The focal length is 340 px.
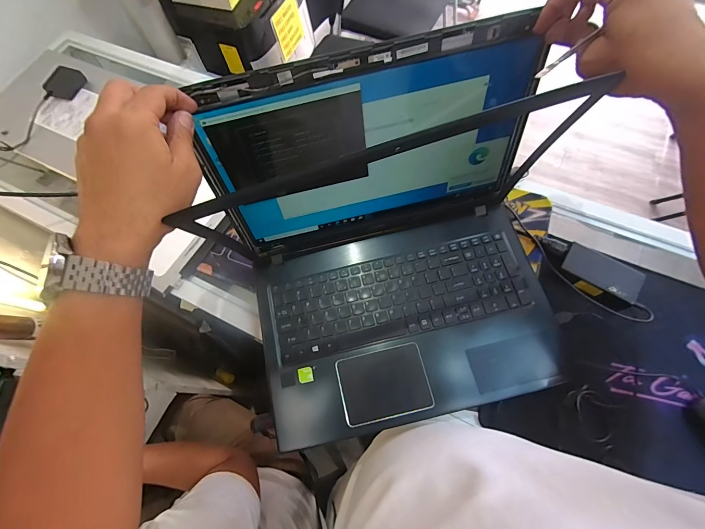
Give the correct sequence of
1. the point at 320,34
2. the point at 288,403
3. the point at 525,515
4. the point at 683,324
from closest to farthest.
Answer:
the point at 525,515
the point at 288,403
the point at 683,324
the point at 320,34

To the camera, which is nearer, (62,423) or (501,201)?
(62,423)

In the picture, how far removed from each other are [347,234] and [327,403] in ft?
0.75

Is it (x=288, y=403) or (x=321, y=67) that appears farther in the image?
(x=288, y=403)

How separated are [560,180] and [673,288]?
149.8cm

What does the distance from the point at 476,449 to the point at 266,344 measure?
0.27 metres

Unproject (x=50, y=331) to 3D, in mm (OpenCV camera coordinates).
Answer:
(-191, 42, 211)

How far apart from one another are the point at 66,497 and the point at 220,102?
319mm

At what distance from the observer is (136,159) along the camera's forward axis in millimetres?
235

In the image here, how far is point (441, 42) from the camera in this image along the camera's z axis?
32.2cm

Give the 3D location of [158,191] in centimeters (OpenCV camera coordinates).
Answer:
(-14.4, -5.4, 24.9)

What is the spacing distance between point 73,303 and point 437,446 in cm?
33.4

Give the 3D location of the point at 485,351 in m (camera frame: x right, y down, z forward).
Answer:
(0.170, 0.111, 0.432)

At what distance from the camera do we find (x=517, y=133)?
420 millimetres

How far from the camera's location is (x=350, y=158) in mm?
393

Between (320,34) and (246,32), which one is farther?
(320,34)

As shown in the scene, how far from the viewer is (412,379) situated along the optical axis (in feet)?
1.39

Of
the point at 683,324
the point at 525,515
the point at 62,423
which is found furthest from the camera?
the point at 683,324

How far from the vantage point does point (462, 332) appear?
1.448ft

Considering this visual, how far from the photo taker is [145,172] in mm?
240

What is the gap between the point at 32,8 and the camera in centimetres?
72.8

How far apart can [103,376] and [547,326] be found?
18.78 inches

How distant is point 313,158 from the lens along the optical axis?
383 millimetres
